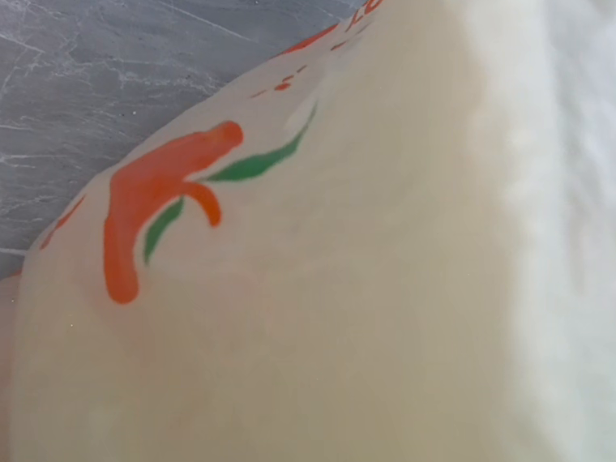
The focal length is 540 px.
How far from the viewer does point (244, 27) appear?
1.140 ft

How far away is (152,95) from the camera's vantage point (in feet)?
1.03

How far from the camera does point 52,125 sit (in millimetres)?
292

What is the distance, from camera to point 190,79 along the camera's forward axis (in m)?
0.32

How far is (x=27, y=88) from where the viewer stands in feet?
0.97

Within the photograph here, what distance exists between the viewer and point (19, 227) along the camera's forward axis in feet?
0.89

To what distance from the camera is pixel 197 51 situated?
0.33m

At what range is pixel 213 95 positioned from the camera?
0.33 meters

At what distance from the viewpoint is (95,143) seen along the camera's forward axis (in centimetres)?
29.5
